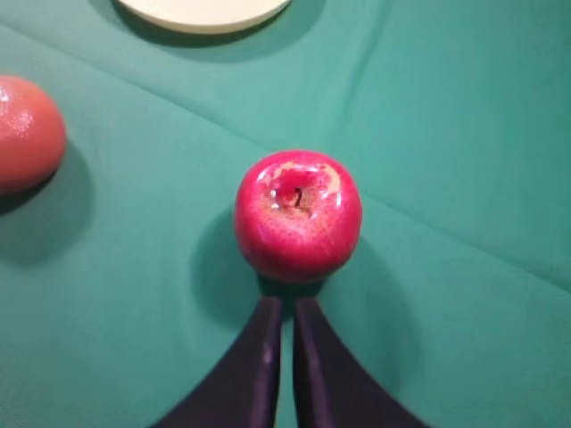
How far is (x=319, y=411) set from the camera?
0.228 feet

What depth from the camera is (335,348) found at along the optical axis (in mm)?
90

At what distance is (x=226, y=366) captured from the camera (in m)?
0.083

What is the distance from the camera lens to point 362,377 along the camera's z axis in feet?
0.264

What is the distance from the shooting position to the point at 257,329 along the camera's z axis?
0.097 meters

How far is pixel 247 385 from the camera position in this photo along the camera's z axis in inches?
3.02

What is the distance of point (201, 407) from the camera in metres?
0.070

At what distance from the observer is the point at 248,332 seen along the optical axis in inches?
3.80
